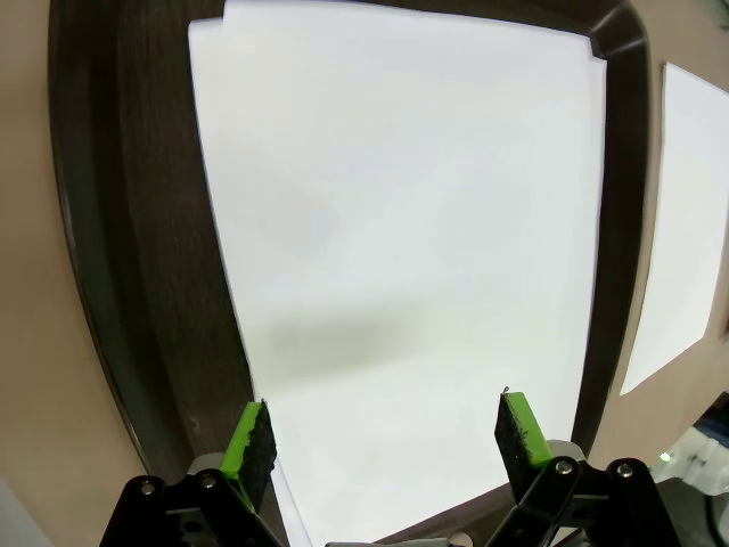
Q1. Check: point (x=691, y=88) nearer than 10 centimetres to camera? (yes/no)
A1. no

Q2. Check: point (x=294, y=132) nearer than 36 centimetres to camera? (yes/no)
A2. yes

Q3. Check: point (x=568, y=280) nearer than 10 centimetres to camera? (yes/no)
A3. no

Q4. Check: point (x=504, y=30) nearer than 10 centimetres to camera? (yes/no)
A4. no

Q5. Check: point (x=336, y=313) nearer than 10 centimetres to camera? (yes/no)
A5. no

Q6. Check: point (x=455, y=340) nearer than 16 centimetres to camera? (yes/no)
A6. no

